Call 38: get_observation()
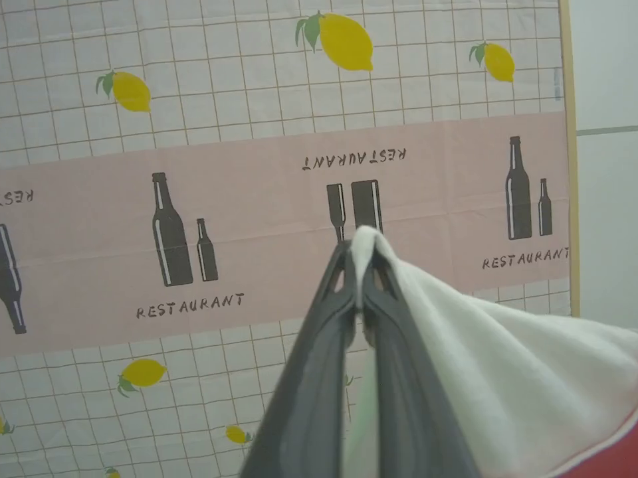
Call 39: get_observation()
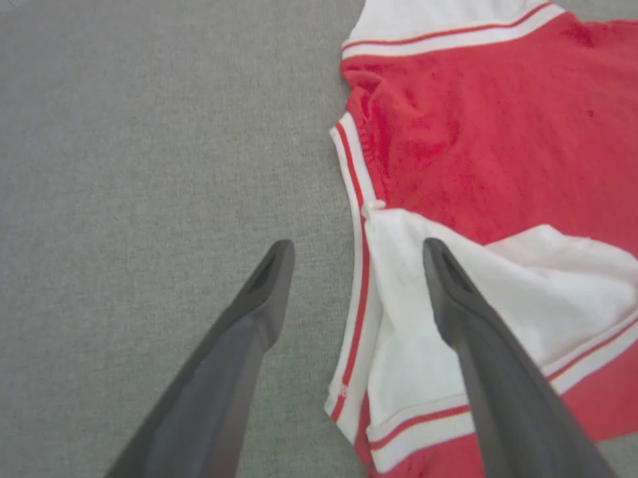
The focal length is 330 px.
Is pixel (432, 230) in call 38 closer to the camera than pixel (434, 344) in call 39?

no

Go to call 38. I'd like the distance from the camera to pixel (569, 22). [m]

0.509 meters

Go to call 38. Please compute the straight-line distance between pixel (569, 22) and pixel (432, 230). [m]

0.443 meters

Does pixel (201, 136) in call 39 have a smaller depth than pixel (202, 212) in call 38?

yes

